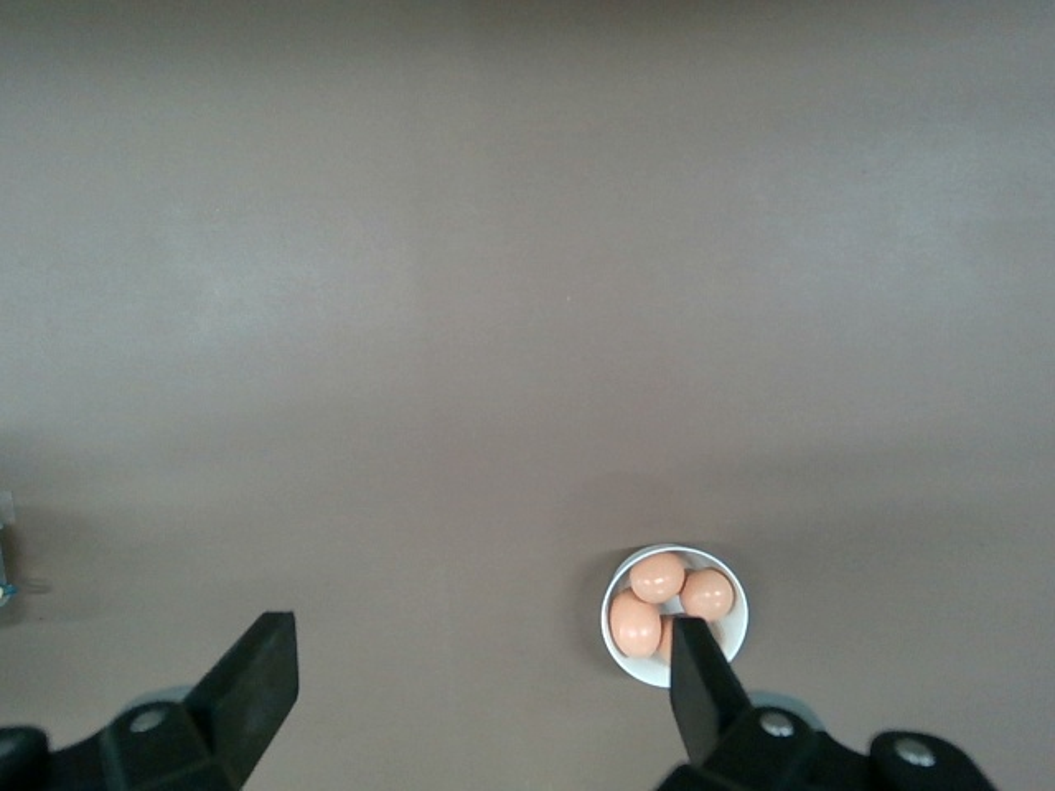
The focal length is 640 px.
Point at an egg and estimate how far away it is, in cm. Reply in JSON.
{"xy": [656, 577], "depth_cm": 50.6}
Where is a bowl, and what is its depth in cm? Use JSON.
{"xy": [731, 630], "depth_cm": 51.7}
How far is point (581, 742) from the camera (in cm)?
56.8
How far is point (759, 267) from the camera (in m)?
0.532
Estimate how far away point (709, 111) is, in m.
0.522
